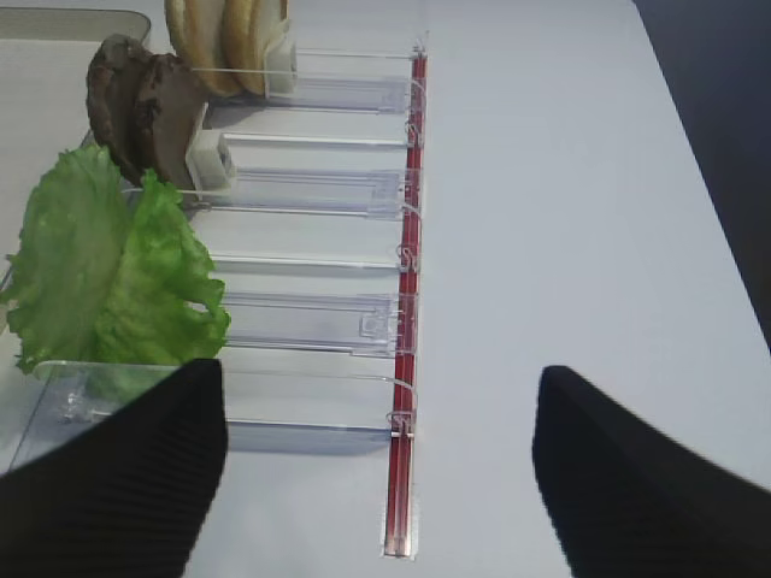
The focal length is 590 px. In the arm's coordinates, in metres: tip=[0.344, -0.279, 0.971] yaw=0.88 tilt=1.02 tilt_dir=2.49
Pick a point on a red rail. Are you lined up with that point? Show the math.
Red rail: pixel (405, 360)
Going straight down, the gripper lands at: (412, 561)
Gap right in the picture ≈ -0.002 m
Gap up in the picture ≈ 0.101 m
Picture right, in the arm's axes = (cos(yaw), sin(yaw)) = (cos(0.88), sin(0.88)) = (0.637, 0.771)
Picture up, in the arm's axes = (-sin(yaw), cos(yaw)) = (-0.771, 0.637)
Move = gap right * picture right + gap up * picture up = -0.002 * (0.637, 0.771) + 0.101 * (-0.771, 0.637) = (-0.079, 0.063) m
Target = tip + move = (0.344, -0.279) + (-0.079, 0.063) = (0.265, -0.216) m
Distance to move = sqrt((-0.079)^2 + 0.063^2) = 0.101 m
Lined up (within 0.02 m)? 0.101 >= 0.02, so no
